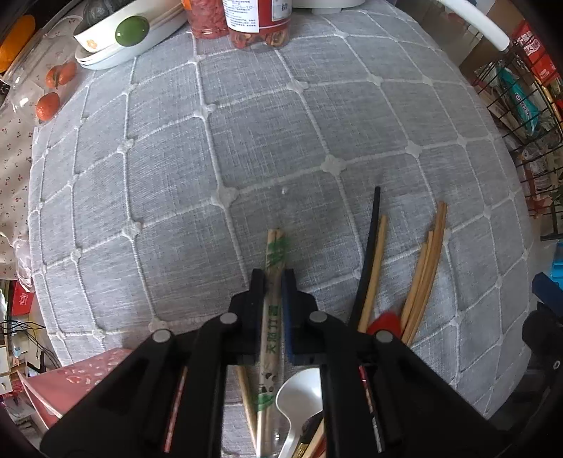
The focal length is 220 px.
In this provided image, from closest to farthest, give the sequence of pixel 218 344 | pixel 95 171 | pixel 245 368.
1. pixel 218 344
2. pixel 245 368
3. pixel 95 171

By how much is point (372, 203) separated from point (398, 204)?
2.1 cm

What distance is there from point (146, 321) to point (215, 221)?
8.7 centimetres

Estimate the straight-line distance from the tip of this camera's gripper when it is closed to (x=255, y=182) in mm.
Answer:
60

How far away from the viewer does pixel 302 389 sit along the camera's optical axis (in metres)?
0.111

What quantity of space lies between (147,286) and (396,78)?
0.870 ft

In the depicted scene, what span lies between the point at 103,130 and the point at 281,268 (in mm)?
197

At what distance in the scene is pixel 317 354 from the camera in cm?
6.6

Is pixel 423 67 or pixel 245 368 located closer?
pixel 245 368

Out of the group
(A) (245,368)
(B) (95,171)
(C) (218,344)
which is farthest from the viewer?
(B) (95,171)

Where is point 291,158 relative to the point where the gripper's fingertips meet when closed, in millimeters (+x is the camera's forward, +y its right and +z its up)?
(3, 13, 75)

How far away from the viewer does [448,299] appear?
115mm

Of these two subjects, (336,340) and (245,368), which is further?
(245,368)

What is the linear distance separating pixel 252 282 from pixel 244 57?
0.179 m

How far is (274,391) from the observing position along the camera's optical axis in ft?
0.347

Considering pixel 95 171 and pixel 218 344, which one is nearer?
pixel 218 344

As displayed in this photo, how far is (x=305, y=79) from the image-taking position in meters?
0.143

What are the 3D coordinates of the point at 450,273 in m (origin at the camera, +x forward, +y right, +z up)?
(0.119, 0.134, -0.039)

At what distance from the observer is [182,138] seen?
0.450 feet

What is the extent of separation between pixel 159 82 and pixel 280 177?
146 millimetres

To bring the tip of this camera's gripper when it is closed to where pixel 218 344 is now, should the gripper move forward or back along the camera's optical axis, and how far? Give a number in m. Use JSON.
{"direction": "back", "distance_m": 0.066}

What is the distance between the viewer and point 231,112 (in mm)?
139

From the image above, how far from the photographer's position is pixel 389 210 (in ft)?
0.419

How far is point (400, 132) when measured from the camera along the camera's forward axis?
135mm

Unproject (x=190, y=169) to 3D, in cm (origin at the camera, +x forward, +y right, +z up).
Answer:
(13.4, -5.4, 3.5)

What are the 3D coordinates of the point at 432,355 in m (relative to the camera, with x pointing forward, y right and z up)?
(0.108, 0.125, -0.104)

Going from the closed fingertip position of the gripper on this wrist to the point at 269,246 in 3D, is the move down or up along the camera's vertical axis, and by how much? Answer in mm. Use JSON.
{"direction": "up", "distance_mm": 21}
